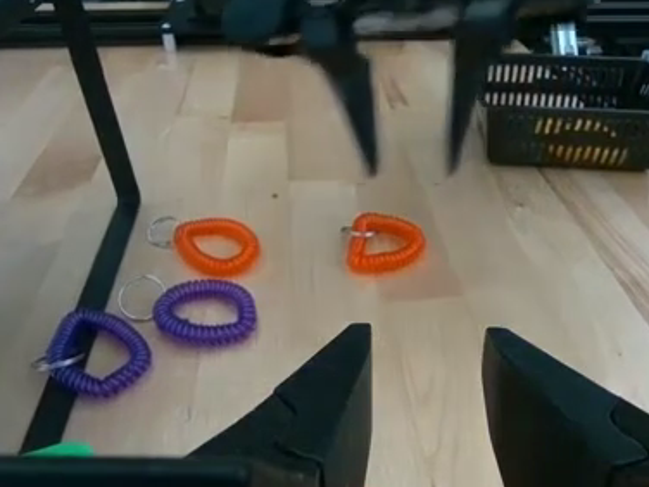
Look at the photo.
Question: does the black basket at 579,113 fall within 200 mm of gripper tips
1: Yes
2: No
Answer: 2: No

